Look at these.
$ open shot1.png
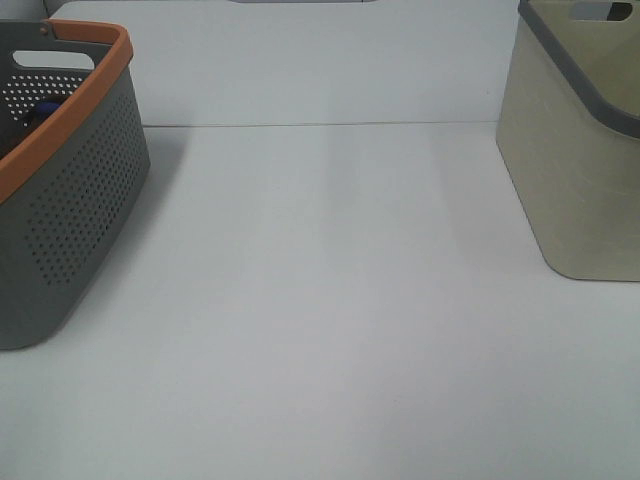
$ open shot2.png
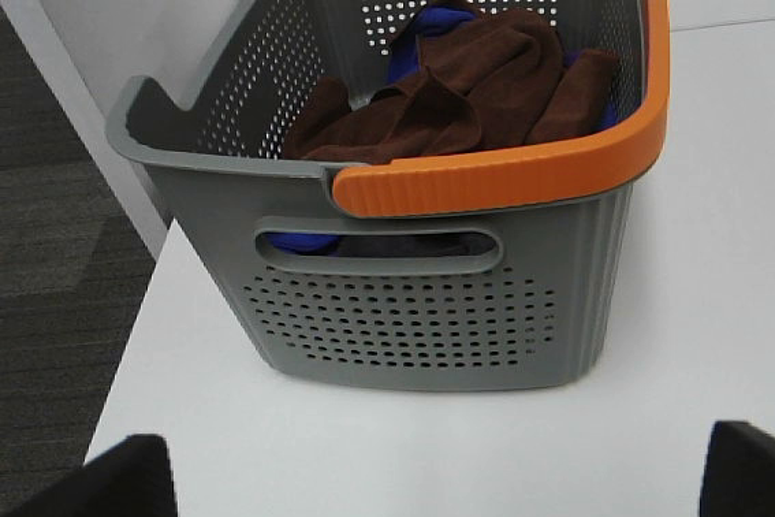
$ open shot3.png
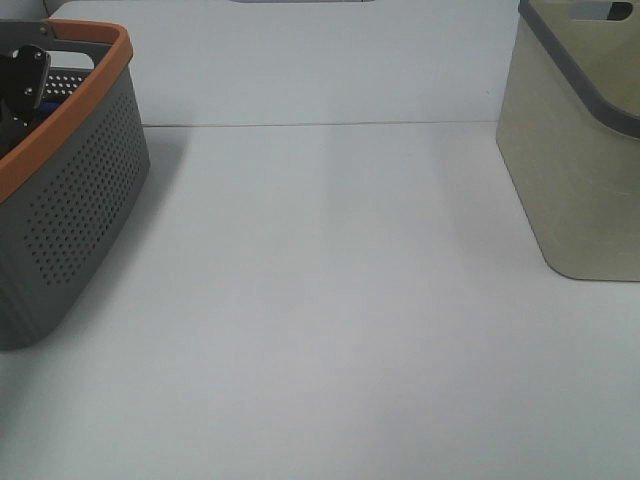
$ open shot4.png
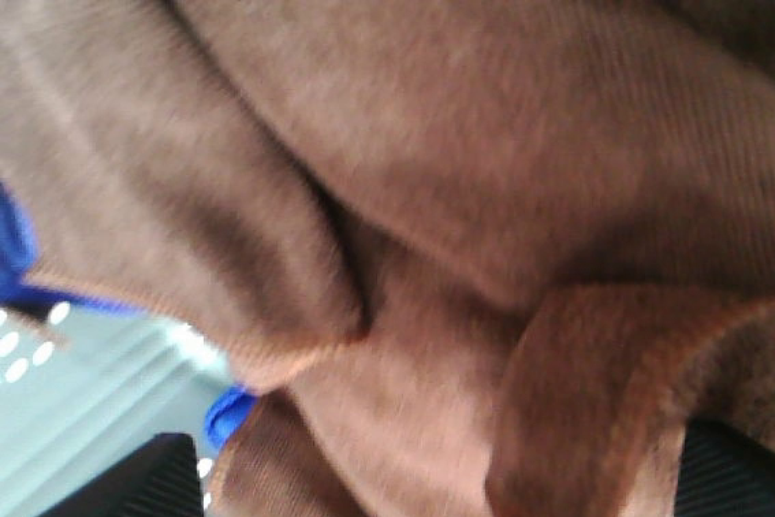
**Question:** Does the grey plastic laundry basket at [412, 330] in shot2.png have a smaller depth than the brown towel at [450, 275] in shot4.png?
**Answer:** No.

